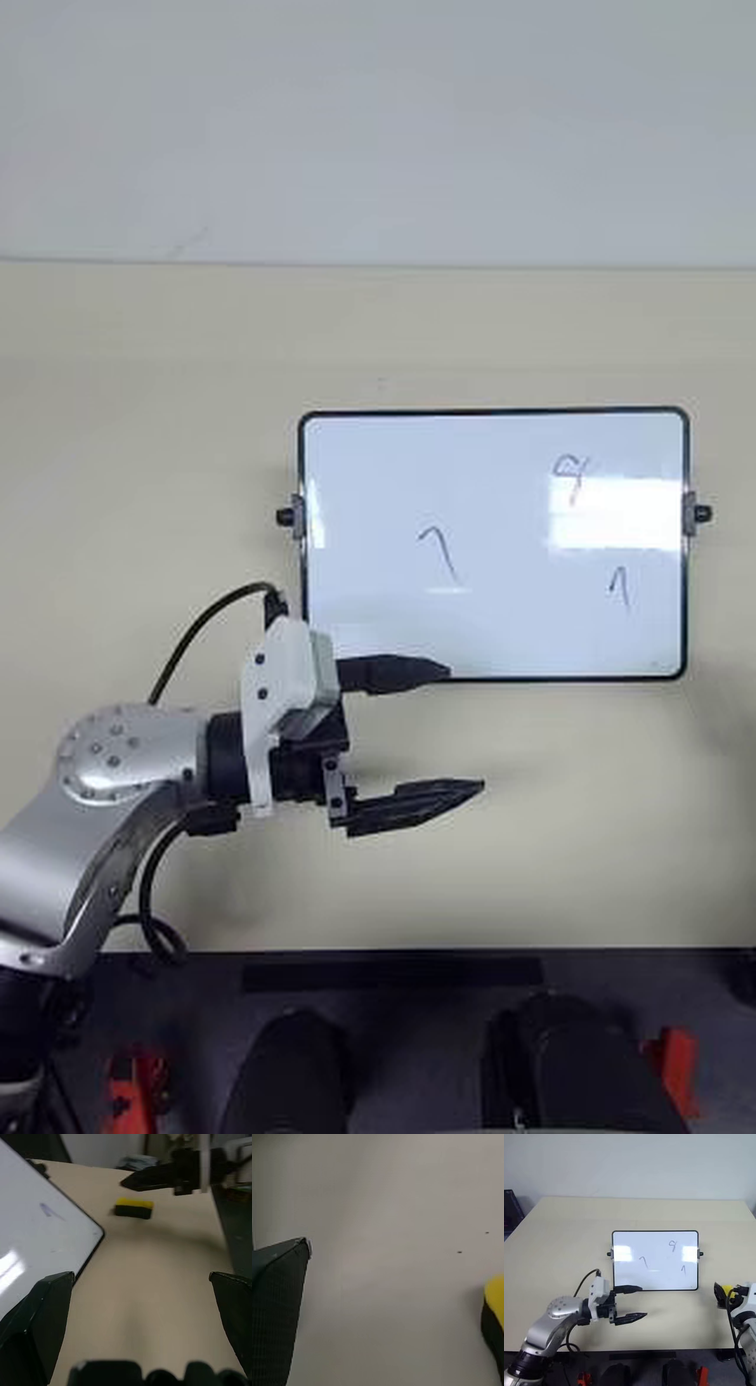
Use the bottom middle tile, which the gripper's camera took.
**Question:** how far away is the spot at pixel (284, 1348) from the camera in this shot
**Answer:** The spot at pixel (284, 1348) sits about 89 mm away.

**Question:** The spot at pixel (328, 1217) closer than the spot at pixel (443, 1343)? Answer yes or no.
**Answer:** no

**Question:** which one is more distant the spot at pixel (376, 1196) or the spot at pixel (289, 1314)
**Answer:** The spot at pixel (376, 1196) is deeper.

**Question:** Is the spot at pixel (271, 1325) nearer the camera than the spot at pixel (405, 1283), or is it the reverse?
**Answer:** The spot at pixel (271, 1325).

